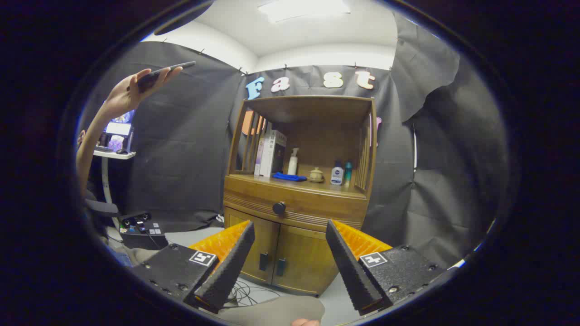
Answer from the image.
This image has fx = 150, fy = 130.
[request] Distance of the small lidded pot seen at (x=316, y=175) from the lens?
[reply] 77 centimeters
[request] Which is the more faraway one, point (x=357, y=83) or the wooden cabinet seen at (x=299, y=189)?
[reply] point (x=357, y=83)
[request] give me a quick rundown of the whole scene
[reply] A wooden cabinet with an open shelf stands in front of black sheeting, with bottles, boxes and a small pot on the shelf. Two gripper jaws with orange inner faces reach in from the bottom, and a raised hand holding a dark device is at the left. Large letters spelling "Fast" are up on the backdrop above the cabinet.
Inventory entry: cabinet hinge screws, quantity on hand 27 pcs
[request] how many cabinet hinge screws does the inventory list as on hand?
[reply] The inventory lists 27 pcs of cabinet hinge screws on hand.
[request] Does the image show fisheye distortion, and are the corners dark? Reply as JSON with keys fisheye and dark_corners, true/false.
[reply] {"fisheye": true, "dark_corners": true}
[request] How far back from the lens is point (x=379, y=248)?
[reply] 8 centimeters
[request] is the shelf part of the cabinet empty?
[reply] No, it has items on it.
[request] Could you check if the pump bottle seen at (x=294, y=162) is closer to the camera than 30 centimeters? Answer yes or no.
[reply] no
